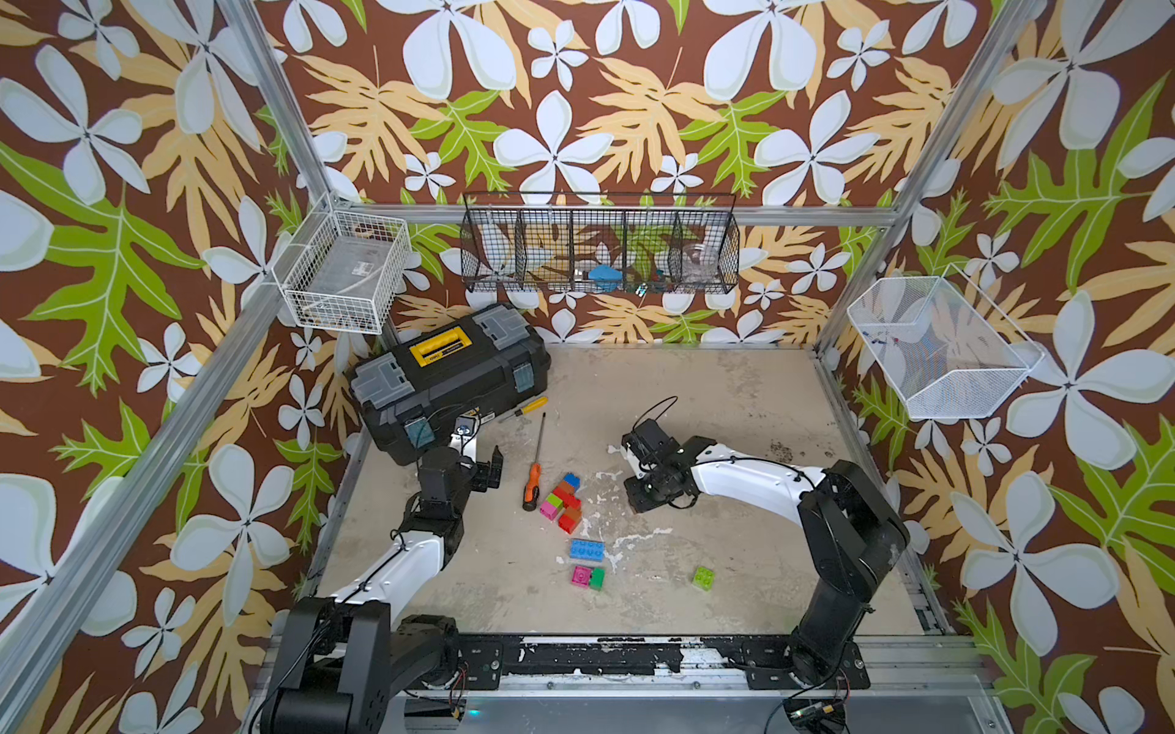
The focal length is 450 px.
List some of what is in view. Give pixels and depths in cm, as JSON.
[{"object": "lime green lego brick", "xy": [704, 578], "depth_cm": 83.7}, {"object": "red long lego brick", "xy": [568, 499], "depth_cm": 92.3}, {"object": "dark green lego brick", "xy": [596, 578], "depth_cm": 82.8}, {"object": "magenta lego brick", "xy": [581, 577], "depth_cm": 83.5}, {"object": "orange black handled screwdriver", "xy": [531, 493], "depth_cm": 92.8}, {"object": "small yellow handled screwdriver", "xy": [529, 408], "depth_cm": 108.9}]
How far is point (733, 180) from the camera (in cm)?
91.2
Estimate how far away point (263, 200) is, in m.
0.767
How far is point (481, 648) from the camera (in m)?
0.772
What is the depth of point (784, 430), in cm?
106.6
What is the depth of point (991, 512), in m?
0.739
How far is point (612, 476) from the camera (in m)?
0.982
